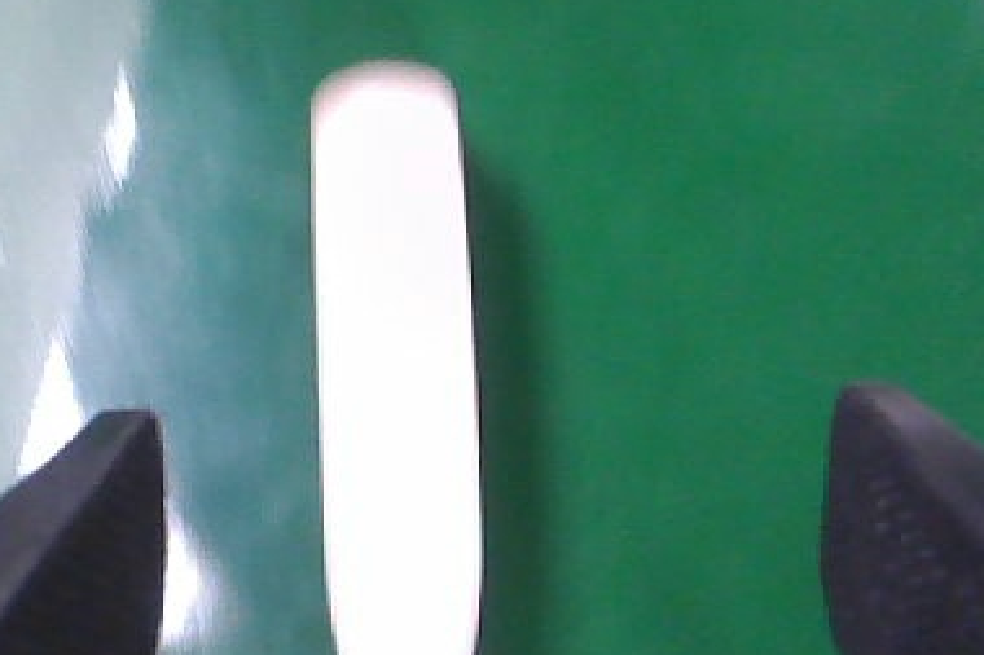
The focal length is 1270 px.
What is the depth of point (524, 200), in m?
0.387
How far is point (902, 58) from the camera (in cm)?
40.3
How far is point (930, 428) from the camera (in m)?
0.111
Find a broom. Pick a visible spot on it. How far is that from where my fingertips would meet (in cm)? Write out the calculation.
Where the fingertips would meet: pixel (487, 487), depth: about 12.0 cm
Broom: pixel (389, 371), depth: about 31.6 cm
Ahead = object depth - fingertip depth = 31.6 - 12.0 = 19.6 cm
Right of the fingertips: about -2.4 cm
Down from the fingertips: about 2.0 cm
Distance = sqrt(ahead^2 + right^2 + down^2) = sqrt(19.6^2 + (-2.4)^2 + 2.0^2) = 19.8 cm
